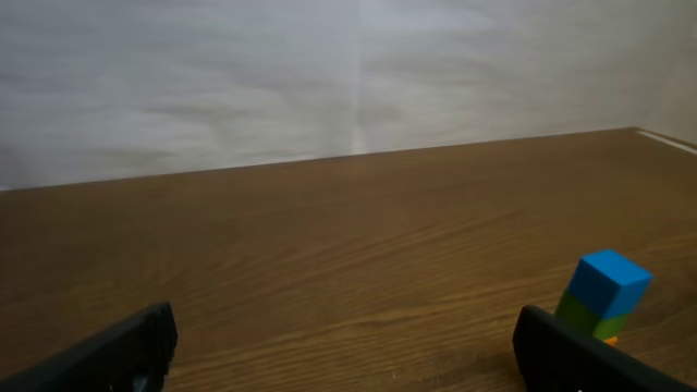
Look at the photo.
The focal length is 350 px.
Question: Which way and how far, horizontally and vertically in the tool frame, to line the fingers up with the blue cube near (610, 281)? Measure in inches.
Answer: 5.9 right / 2.3 down

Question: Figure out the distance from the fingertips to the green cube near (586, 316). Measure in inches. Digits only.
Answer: 7.9

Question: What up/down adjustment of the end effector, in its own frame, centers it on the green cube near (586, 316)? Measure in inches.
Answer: 3.6 down

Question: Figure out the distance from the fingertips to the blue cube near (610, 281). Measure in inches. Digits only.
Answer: 7.4

